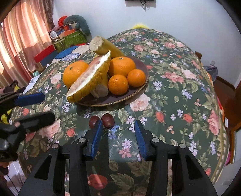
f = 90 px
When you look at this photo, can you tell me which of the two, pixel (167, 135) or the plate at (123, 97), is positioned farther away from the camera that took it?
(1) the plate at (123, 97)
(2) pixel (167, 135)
1
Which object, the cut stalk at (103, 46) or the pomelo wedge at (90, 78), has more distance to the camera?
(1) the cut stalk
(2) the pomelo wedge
1
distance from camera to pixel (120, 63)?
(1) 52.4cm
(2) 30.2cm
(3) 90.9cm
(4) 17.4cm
4
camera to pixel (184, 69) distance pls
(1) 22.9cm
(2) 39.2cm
1
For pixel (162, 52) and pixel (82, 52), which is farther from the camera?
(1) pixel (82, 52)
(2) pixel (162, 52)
1
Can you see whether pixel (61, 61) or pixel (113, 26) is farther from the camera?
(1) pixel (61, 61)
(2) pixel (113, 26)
2
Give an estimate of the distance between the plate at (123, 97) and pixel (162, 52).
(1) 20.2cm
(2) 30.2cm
2
